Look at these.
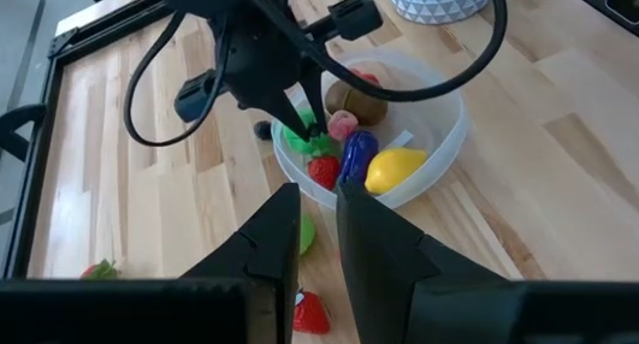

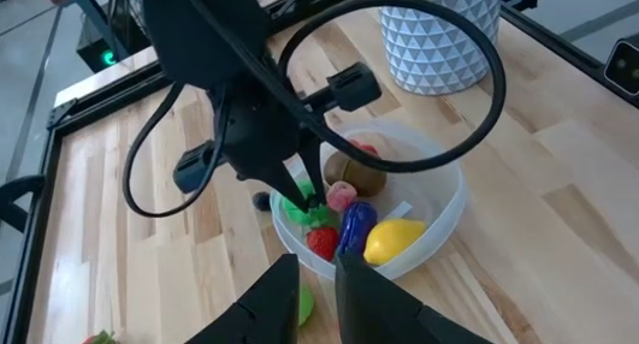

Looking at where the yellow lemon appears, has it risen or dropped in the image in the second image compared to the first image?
Dropped
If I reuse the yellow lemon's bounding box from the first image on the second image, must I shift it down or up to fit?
Down
